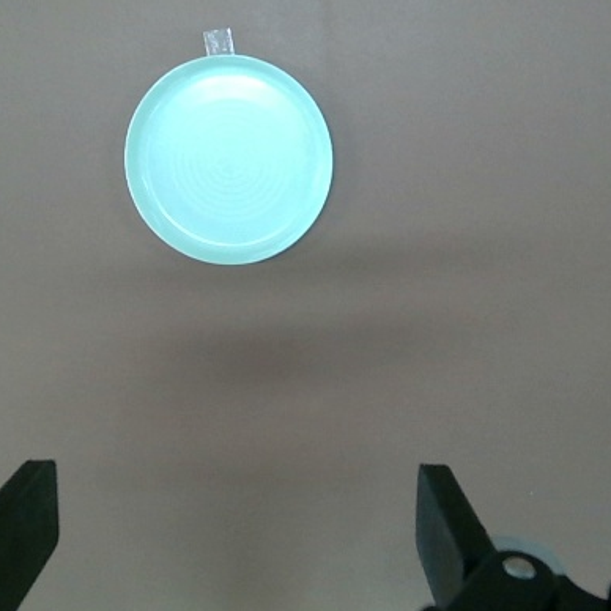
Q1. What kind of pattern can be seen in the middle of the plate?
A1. It has faint concentric rings around its centre.

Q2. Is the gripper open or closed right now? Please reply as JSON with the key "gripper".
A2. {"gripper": "open"}

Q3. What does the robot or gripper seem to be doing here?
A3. Possibly approaching a plate; the exact task isn't clear

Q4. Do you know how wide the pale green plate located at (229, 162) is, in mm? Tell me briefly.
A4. Roughly 188 mm.

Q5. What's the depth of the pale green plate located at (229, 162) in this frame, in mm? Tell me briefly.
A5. Approximately 555 mm.

